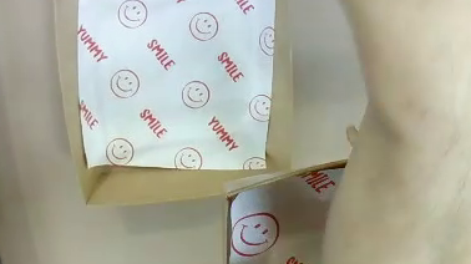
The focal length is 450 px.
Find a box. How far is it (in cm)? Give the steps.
Location: (111, 183)
Endpoints: (62, 83), (290, 64)
Apparent size = √((290 − 62)² + (83 − 64)²) = 229 px
Physical size ≈ 14.1 cm
Depth = focal length × physical size ÷ apparent size = 450 × 14.1 ÷ 229 = 27.7 cm
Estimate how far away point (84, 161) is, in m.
0.277
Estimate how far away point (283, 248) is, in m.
0.149
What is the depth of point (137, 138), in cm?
28.5
